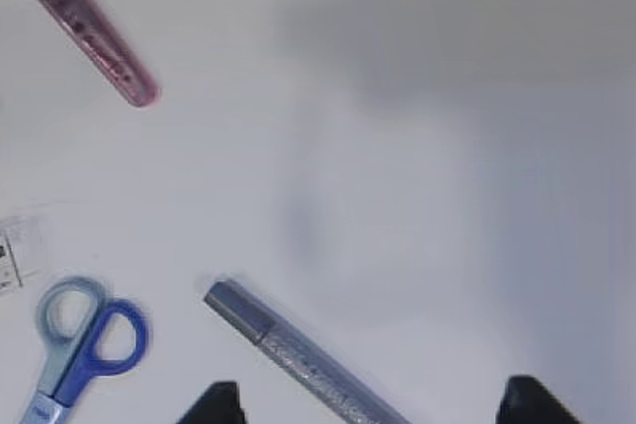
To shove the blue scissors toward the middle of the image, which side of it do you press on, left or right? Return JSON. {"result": "left"}
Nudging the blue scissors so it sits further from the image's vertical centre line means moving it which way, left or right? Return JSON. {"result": "left"}
